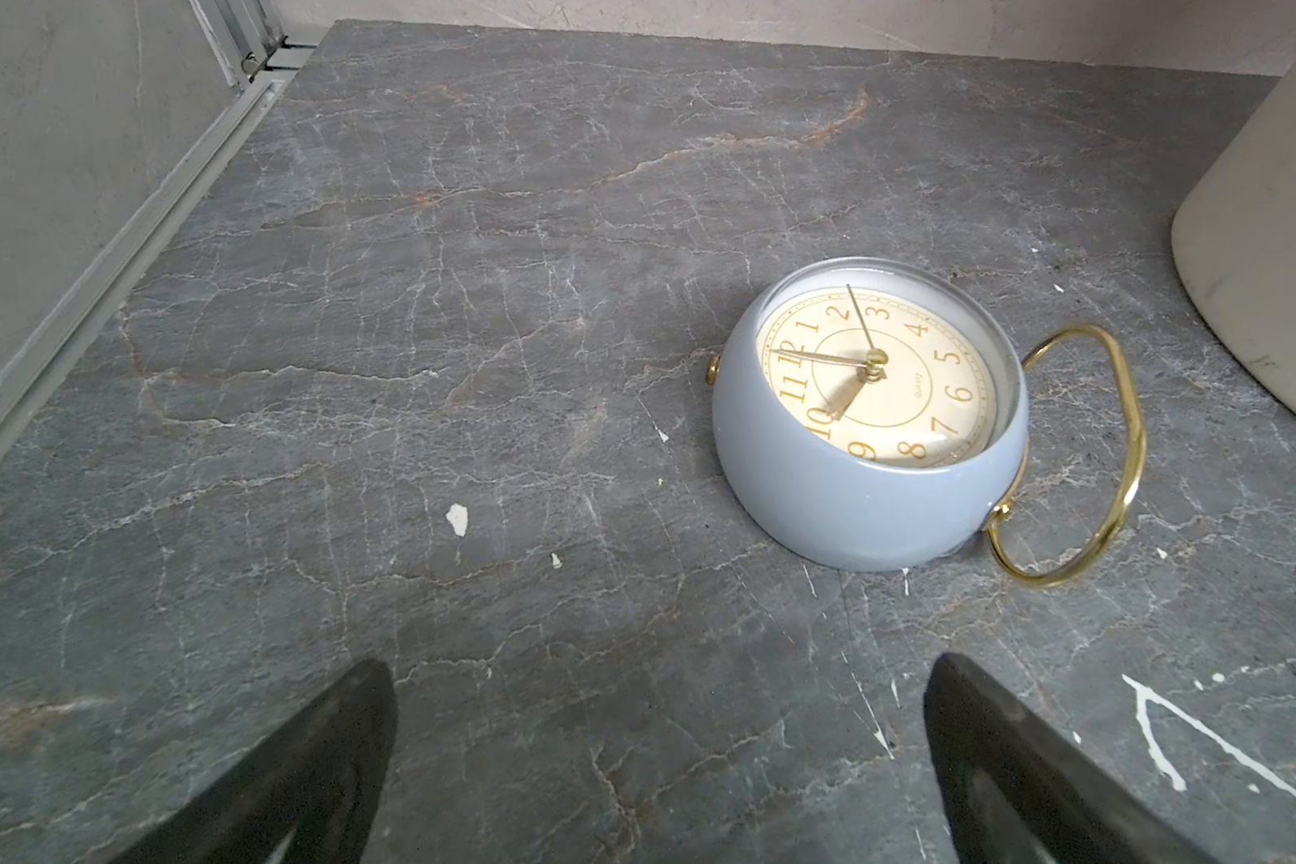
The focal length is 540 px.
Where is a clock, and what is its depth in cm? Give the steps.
Location: (869, 397)
Endpoints: (877, 570), (965, 295)
Size in pixels = √((965 - 877)² + (570 - 295)²) = 289 px
Actual size ≈ 7.9 cm
Depth = focal length × actual size / size in pixels = 540 × 7.9 / 289 = 14.8 cm
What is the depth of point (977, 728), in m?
0.079
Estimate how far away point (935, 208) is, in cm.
27.6
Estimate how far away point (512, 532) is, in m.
0.169
